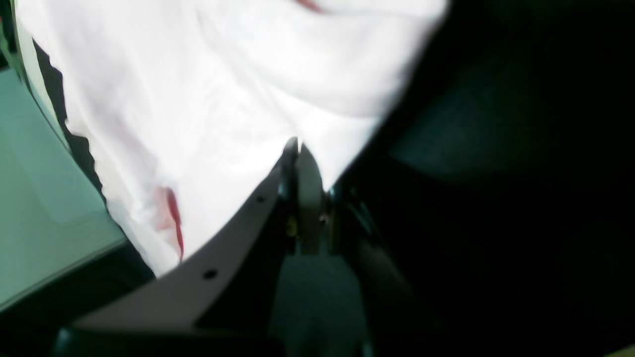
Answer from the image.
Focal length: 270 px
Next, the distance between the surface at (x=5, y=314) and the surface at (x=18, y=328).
39 mm
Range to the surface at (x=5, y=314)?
542 mm
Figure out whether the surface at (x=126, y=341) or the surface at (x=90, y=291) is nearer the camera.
the surface at (x=126, y=341)
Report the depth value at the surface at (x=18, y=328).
551 mm
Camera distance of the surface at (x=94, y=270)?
644 mm
